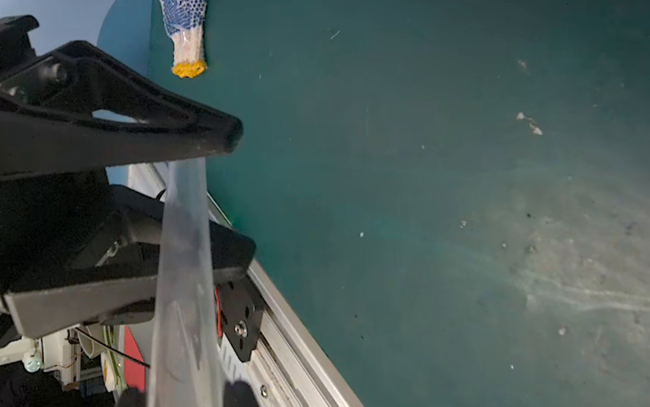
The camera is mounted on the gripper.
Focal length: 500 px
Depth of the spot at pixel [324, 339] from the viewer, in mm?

About 379 millimeters.

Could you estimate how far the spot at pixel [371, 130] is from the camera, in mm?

About 314 millimeters.

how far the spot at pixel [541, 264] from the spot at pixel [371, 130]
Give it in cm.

About 10.8 centimeters.

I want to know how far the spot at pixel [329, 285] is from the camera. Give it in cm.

About 36.7 centimeters.

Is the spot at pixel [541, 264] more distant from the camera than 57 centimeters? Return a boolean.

False

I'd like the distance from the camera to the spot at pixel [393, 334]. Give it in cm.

About 32.4 centimeters.

